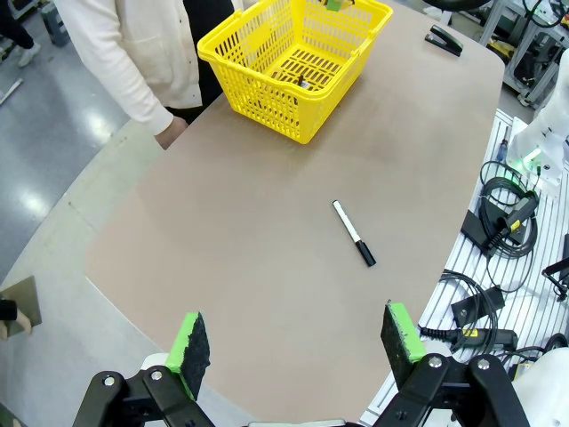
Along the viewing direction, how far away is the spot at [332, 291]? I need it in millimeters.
533
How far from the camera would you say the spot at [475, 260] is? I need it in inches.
27.4
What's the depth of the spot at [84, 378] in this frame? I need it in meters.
1.207
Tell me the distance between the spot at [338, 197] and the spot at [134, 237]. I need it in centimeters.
39.6
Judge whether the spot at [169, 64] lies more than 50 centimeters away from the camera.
Yes
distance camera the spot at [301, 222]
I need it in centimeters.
58.1
